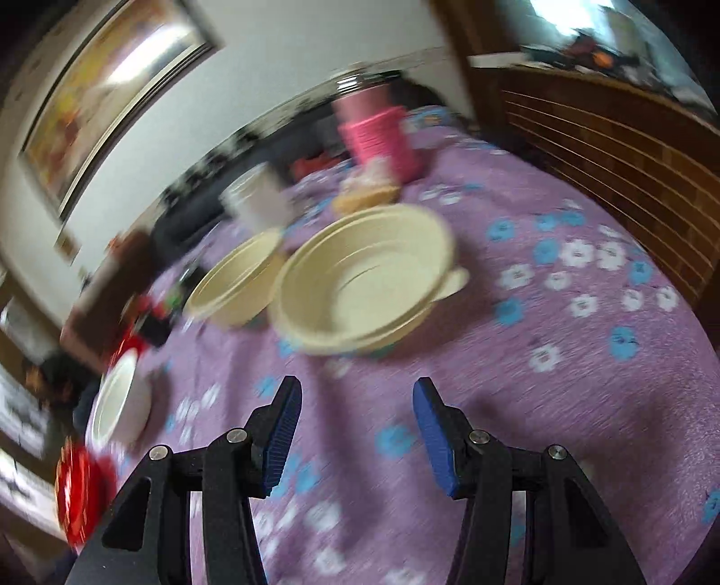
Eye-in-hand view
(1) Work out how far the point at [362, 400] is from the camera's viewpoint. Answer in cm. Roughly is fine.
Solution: It's 18 centimeters away.
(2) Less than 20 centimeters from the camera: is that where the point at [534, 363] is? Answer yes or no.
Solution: Yes
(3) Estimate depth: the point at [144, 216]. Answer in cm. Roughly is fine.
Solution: It's 142 centimeters away.
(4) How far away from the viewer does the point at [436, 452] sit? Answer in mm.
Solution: About 80 millimeters from the camera.
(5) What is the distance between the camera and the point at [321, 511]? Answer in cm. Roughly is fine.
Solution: About 12 centimeters.
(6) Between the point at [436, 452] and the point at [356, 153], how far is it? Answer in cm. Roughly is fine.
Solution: Close to 36 centimeters.
